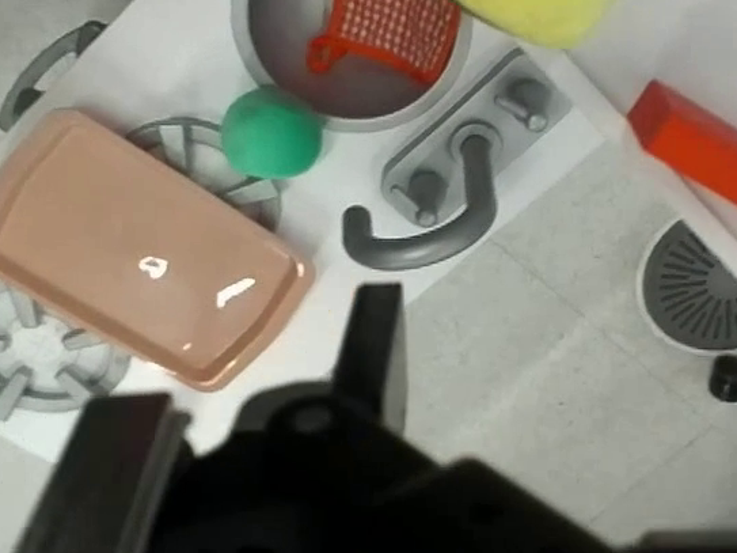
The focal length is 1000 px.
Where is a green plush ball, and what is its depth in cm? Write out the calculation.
Location: (269, 121)
Opposite edges: (223, 133), (320, 133)
Apparent size = 320 - 223 = 97 px
Physical size: about 6.5 cm
Distance = focal length * physical size / apparent size = 1000 * 6.5 / 97 = 67.0 cm
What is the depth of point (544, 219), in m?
1.227
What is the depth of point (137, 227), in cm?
70.2
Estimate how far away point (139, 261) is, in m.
0.713
